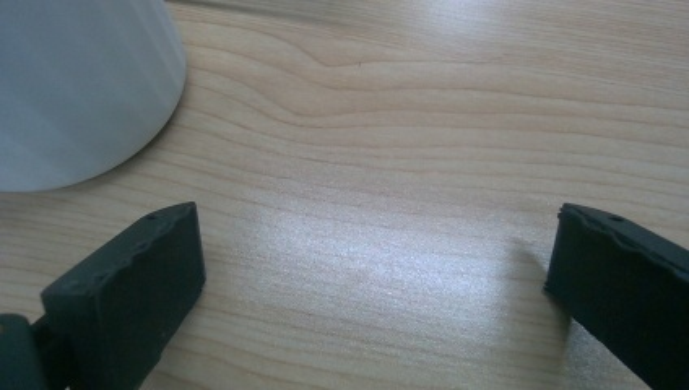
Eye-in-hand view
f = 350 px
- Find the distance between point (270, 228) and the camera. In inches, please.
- 4.1 inches.
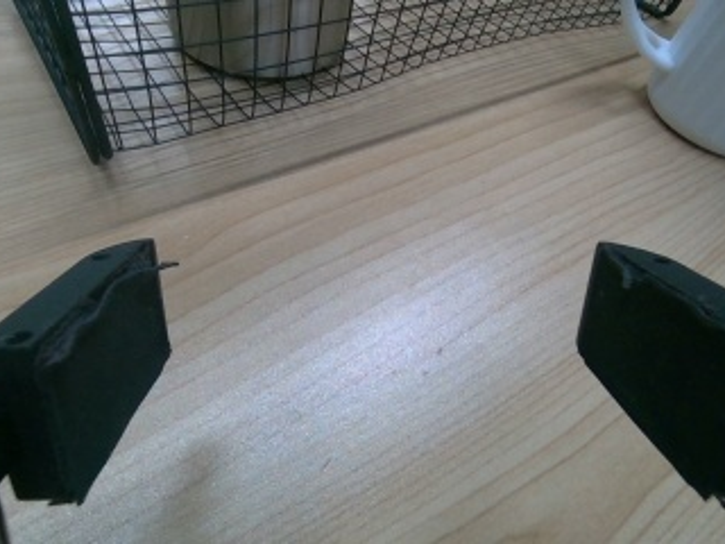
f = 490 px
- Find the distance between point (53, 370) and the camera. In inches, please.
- 2.5 inches.
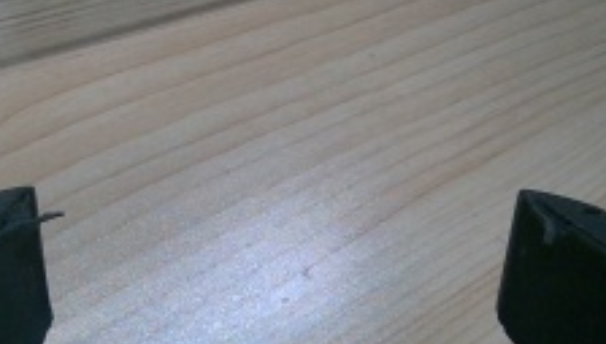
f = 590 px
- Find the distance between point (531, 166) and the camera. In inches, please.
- 7.3 inches.
